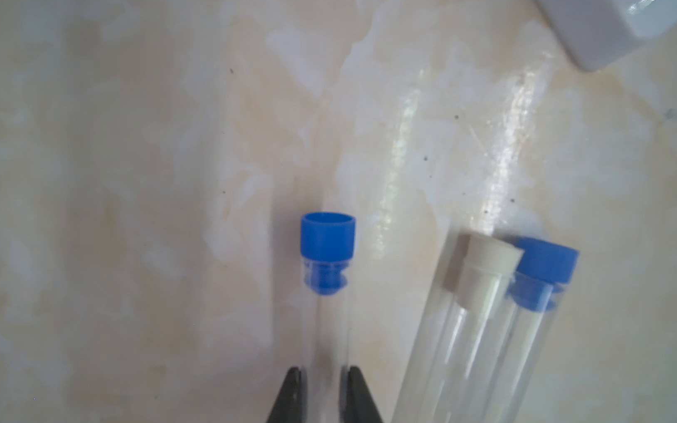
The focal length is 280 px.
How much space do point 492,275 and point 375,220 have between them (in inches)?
1.64

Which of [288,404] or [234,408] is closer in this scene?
[288,404]

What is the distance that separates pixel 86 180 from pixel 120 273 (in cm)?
3.5

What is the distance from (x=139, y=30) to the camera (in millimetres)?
92

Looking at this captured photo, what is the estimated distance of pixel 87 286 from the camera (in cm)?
10.3

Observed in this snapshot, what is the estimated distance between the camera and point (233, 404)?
0.108 metres

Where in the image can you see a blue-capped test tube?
(326, 311)

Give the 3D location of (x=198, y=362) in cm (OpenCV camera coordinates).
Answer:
(-5.6, 5.7, 10.6)

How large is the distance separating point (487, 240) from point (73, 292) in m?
0.155

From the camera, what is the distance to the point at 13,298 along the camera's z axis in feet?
0.339

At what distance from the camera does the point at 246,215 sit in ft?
0.325

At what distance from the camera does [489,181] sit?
0.097 metres

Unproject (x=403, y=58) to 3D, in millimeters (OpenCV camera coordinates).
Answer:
(20, -46, 93)

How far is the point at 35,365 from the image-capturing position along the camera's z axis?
107 millimetres

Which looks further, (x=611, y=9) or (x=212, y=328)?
(x=212, y=328)

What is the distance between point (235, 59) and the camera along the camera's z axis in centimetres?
9.3

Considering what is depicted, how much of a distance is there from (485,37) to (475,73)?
10 millimetres
